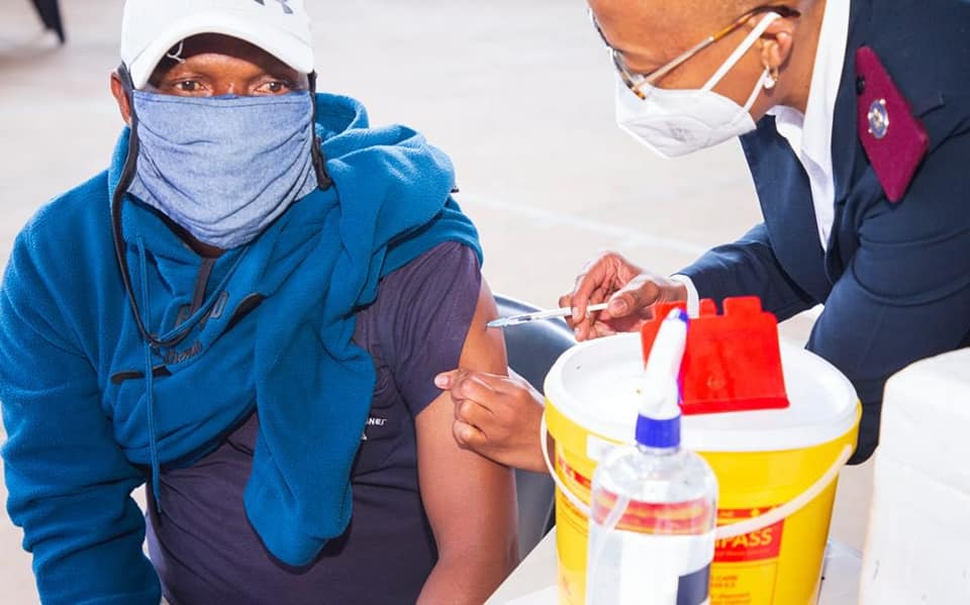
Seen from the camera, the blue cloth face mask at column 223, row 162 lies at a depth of 1.40 m.
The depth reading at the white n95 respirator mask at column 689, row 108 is 1.41 m.
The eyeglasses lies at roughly 1.37 m from the camera.
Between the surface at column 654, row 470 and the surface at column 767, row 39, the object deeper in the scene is the surface at column 767, row 39.
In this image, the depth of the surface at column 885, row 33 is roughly 1.33 m.
